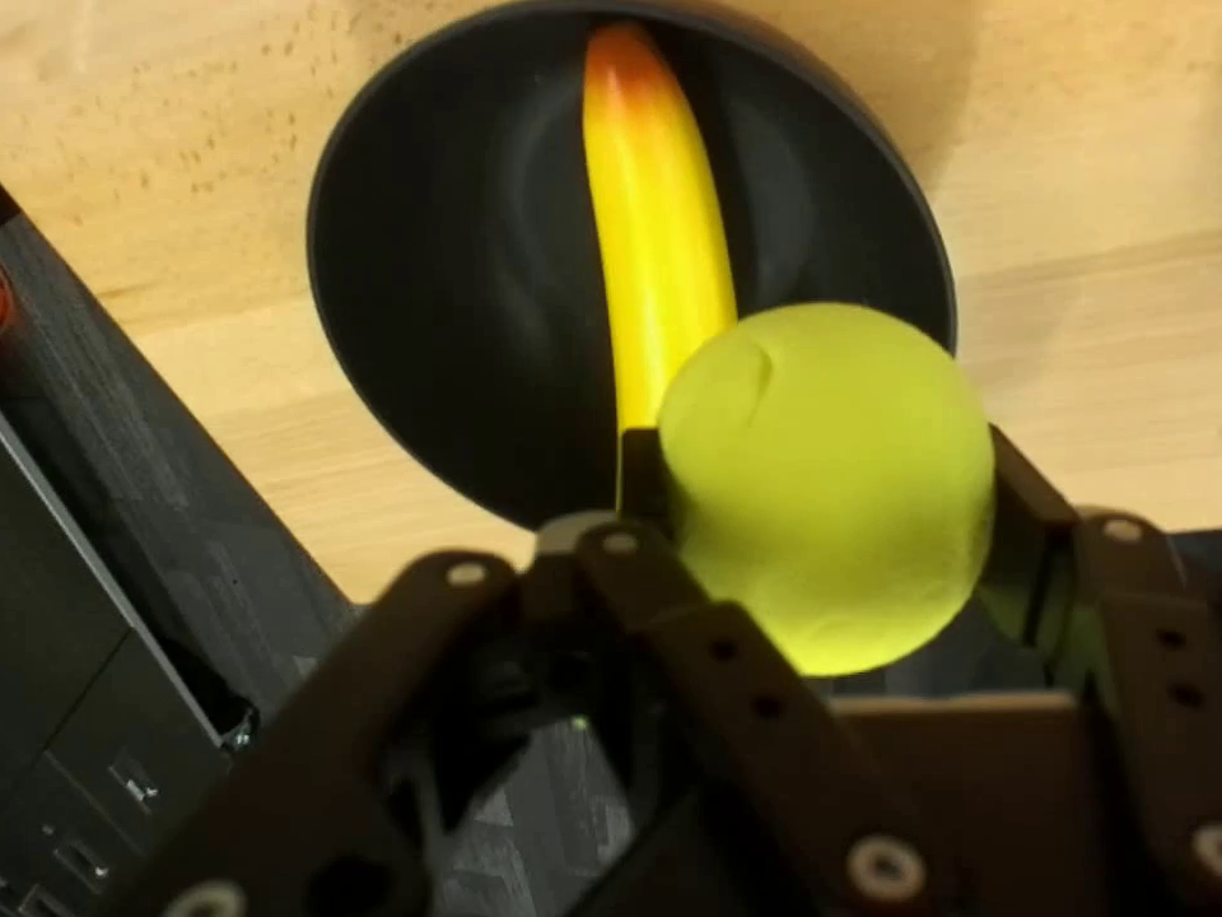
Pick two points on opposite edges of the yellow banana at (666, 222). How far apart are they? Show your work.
Actual size ≈ 3.3 cm
Edge pixels: (597, 231), (721, 215)
Size in pixels = √((721 - 597)² + (231 - 215)²) = 125 px
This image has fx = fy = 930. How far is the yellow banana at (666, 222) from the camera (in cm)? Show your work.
Depth = focal length × actual size / size in pixels = 930 × 3.3 / 125 = 24.6 cm
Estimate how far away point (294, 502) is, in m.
0.41
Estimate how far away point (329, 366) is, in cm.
36.3
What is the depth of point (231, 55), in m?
0.29
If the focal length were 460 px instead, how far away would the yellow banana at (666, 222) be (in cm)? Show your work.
Depth = focal length × actual size / size in pixels = 460 × 3.3 / 125 = 12.1 cm
